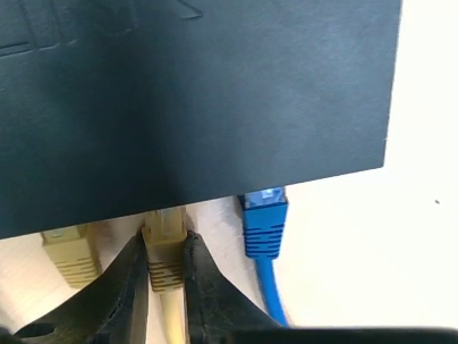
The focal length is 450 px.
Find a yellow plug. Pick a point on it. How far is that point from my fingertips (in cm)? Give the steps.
Where the fingertips would meet: at (168, 244), depth: about 14.9 cm
Yellow plug: at (69, 245), depth: about 13.8 cm
Forward = object depth - fingertip depth = 13.8 - 14.9 = -1.1 cm
Right of the fingertips: about -3.0 cm
Down from the fingertips: about -0.1 cm
Total distance = sqrt(forward^2 + right^2 + down^2) = sqrt((-1.1)^2 + (-3.0)^2 + (-0.1)^2) = 3.2 cm
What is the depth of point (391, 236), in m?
0.161
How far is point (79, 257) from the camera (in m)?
0.141
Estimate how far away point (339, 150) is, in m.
0.107
